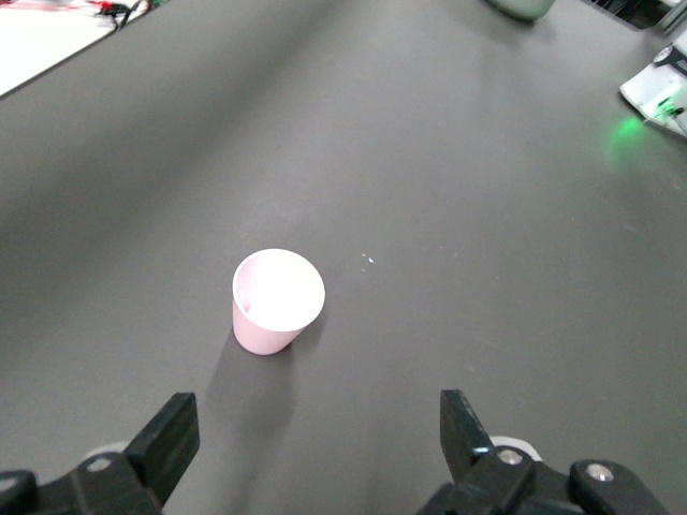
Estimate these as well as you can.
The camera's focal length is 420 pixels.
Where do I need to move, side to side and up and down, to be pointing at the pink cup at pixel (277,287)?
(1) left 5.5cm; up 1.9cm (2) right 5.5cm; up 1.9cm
1
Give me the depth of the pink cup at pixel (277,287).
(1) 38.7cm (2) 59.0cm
1
